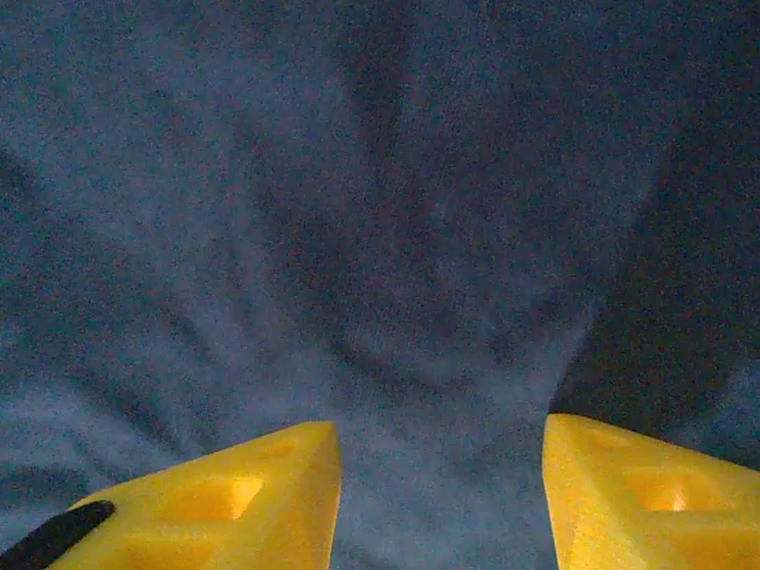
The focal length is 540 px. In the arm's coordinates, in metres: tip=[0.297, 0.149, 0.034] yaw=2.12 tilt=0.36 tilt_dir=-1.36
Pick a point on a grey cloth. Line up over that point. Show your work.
Grey cloth: pixel (329, 162)
Going straight down, the gripper lands at: (465, 398)
Gap right in the image ≈ -0.026 m
Gap up in the image ≈ 0.046 m
Image right, in the arm's axes = (cos(yaw), sin(yaw)) = (cos(2.12), sin(2.12)) = (-0.522, 0.853)
Image up, in the arm's axes = (-sin(yaw), cos(yaw)) = (-0.853, -0.522)
Move = gap right × image right + gap up × image up = -0.026 × (-0.522, 0.853) + 0.046 × (-0.853, -0.522) = (-0.026, -0.046) m
Target = tip + move = (0.297, 0.149) + (-0.026, -0.046) = (0.271, 0.103) m
Length of the move = √((-0.026)² + (-0.046)²) = 0.053 m
Lined up before moving (within 0.02 m)? 0.053 ≥ 0.02, so no
